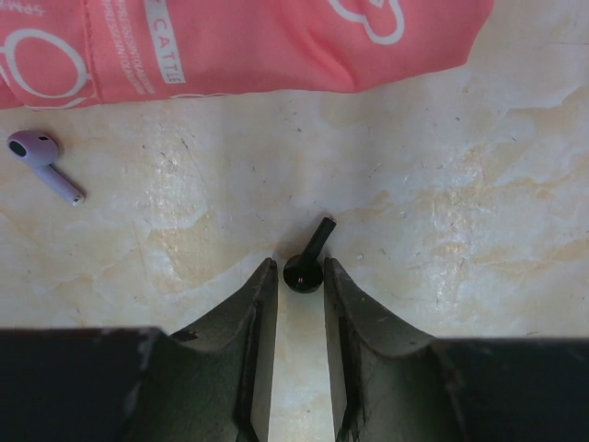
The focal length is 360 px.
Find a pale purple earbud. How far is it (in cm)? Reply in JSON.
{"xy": [31, 146], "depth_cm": 13.2}
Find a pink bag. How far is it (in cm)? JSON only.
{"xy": [72, 52], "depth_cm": 8.6}
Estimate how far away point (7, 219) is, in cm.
15.3
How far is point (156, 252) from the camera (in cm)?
15.4
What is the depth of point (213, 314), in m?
0.090
